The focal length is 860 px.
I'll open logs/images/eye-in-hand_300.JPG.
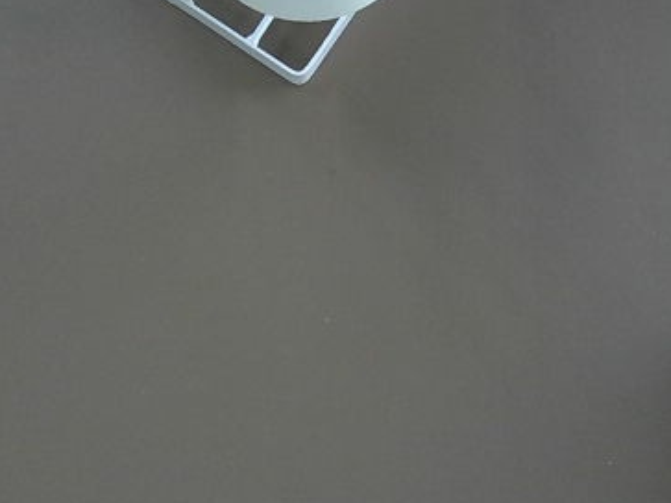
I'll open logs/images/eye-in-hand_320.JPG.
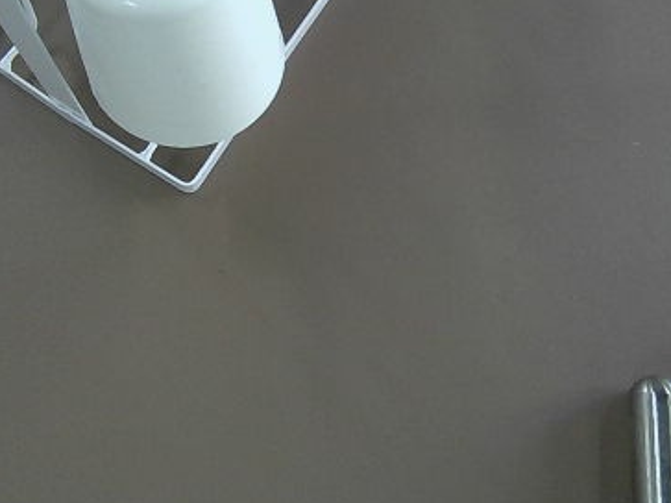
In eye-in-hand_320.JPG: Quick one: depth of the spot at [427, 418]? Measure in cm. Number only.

39.5

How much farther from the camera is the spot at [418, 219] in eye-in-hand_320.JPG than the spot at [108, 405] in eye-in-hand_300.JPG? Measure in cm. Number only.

6.1

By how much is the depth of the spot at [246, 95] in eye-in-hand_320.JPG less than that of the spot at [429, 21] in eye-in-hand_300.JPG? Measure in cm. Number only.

6.1

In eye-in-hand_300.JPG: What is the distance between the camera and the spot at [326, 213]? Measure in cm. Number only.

35.7

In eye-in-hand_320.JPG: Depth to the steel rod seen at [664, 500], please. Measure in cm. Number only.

38.2

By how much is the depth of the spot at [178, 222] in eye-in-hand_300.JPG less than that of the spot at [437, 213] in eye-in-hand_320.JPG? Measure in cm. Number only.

5.6

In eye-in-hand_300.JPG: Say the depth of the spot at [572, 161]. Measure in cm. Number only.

36.0

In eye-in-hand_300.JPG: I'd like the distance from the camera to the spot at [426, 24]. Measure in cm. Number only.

36.4

